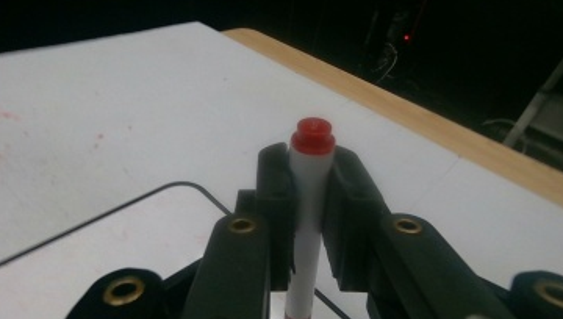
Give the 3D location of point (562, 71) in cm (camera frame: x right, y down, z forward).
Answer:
(99.6, -31.3, 121.9)

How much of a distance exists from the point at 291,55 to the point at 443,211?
1.025ft

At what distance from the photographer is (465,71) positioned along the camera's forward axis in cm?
151.0

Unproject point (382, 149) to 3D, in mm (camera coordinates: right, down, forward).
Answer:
(88, -9, 298)

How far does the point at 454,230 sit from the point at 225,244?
210mm

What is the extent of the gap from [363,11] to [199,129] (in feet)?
4.723

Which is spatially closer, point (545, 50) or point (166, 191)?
point (166, 191)

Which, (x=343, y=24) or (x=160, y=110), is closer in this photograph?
(x=160, y=110)

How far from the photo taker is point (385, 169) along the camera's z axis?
0.906ft

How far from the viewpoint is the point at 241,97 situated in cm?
33.7

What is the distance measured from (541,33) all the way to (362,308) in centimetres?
149.8

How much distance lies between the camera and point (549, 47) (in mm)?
1237

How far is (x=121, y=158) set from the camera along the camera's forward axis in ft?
0.801

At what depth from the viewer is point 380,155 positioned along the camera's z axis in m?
0.291

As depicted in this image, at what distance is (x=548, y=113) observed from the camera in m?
1.294

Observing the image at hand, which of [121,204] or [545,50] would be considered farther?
[545,50]

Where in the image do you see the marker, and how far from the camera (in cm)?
[313, 136], 8.8 cm

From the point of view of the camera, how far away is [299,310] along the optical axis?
0.394 ft
